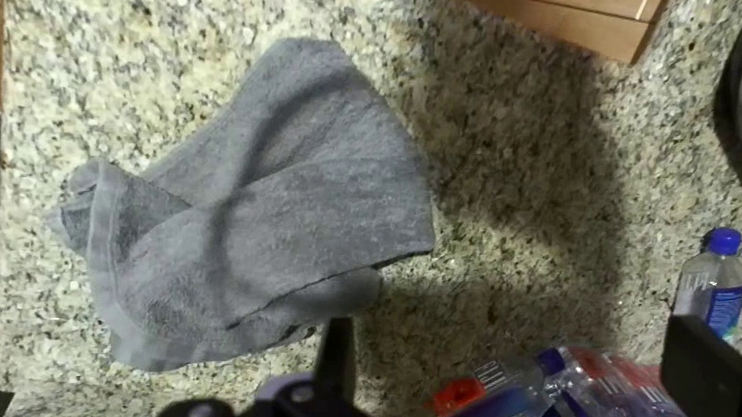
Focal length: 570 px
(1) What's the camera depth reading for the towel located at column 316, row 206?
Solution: Roughly 478 mm.
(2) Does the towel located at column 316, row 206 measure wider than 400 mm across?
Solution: Nope.
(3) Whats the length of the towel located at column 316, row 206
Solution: Roughly 308 mm.
